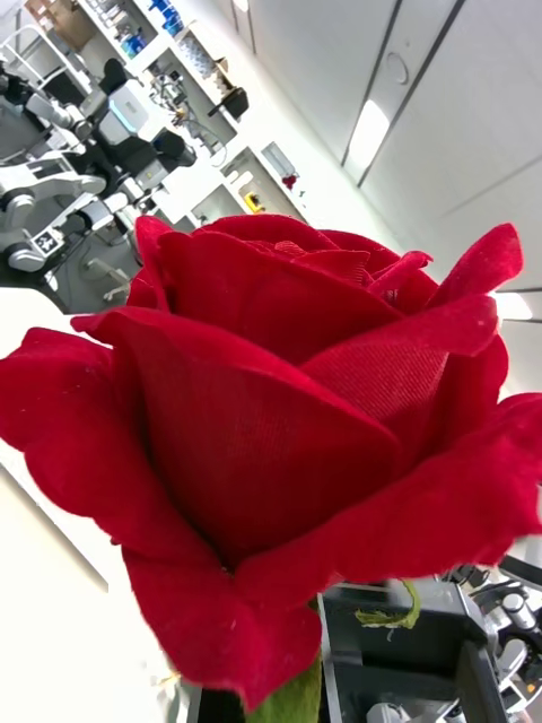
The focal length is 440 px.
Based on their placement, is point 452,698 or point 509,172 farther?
point 509,172

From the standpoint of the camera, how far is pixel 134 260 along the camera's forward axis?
15.113 feet

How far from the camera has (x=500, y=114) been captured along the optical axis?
2.670 meters

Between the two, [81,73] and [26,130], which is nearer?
[26,130]

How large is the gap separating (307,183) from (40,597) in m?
5.601

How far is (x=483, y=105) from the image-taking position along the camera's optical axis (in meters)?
2.740

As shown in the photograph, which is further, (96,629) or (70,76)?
(70,76)

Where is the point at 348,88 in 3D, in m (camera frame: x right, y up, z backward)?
(0.731, 2.508, -4.024)

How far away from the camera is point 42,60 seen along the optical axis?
204.94 inches

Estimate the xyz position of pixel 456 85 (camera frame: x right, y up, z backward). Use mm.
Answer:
(1212, 1785, -2823)

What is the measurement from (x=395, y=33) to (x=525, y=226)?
161.7cm

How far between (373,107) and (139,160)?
9.277 ft

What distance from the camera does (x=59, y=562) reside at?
509 millimetres

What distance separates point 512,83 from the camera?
2442 mm

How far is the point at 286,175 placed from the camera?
5443mm

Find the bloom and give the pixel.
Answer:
(271, 429)

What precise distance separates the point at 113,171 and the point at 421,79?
2.382m

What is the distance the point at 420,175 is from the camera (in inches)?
155.79
